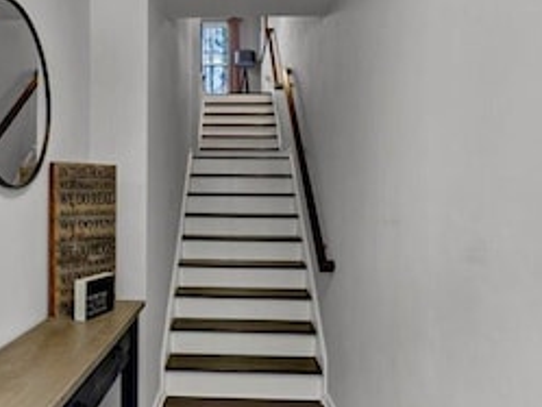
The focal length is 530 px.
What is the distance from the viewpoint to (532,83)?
3.54 ft

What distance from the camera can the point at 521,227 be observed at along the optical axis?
1121 mm

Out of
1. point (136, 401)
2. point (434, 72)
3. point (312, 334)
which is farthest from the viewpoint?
point (312, 334)

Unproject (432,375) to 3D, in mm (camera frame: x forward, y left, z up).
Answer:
(1607, -451, -495)

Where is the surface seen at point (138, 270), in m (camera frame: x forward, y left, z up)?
(2.63, 0.69, -0.34)

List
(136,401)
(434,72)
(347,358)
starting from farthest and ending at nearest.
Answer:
(347,358), (136,401), (434,72)

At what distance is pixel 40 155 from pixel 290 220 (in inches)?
104

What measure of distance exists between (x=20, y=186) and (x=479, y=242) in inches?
55.1

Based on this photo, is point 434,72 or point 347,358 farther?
point 347,358

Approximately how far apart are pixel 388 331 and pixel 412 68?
957mm

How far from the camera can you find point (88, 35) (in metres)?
2.55

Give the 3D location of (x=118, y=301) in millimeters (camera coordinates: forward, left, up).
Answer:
(2481, 749, -465)

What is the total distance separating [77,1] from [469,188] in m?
1.95

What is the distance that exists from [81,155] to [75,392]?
1393 mm

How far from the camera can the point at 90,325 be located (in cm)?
195

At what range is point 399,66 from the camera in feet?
6.25

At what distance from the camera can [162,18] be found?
3.12 m

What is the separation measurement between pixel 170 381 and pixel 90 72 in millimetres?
1860

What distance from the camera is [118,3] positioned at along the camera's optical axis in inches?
101

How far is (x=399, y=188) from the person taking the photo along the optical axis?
1.91 meters

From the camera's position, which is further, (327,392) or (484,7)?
(327,392)

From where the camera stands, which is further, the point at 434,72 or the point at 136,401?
the point at 136,401

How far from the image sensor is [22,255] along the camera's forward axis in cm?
177
